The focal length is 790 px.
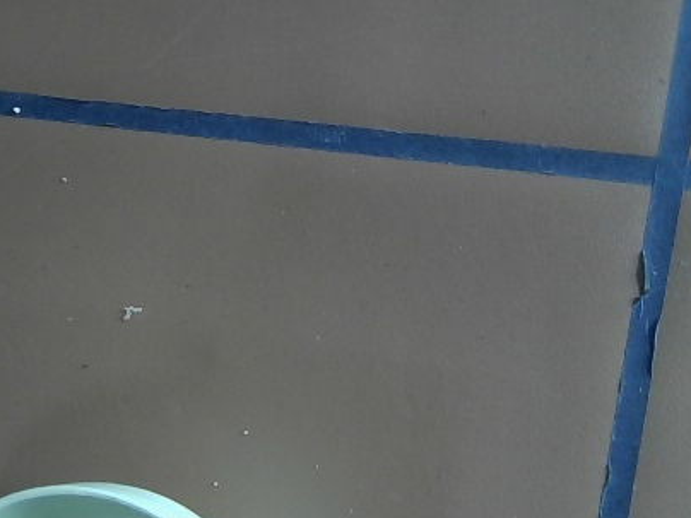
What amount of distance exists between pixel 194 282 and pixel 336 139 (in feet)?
0.260

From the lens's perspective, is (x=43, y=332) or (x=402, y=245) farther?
(x=43, y=332)

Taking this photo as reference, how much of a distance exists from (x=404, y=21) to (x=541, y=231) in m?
0.093

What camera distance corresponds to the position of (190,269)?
31.2 cm

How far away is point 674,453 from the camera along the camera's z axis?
0.285 metres

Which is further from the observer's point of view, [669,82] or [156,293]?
[156,293]

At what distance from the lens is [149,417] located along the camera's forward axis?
31.5 cm

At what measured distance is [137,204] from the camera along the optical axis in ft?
1.036

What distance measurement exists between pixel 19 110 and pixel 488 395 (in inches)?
8.66

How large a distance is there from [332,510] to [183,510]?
0.191 ft

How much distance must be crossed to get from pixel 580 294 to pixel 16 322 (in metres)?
0.225

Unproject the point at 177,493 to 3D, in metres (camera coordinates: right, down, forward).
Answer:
(-0.068, 0.095, 0.314)

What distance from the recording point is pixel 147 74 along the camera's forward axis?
0.315m

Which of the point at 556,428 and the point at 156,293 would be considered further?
the point at 156,293

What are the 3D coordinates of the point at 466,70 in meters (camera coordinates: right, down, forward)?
(0.044, -0.069, 0.297)

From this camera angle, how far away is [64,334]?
0.320 m

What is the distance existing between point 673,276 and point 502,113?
0.276 ft

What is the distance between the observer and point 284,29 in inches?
12.09

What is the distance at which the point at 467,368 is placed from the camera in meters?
0.296

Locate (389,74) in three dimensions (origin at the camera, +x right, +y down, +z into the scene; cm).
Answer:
(1.6, -6.9, 30.1)

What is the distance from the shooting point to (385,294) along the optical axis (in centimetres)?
30.1
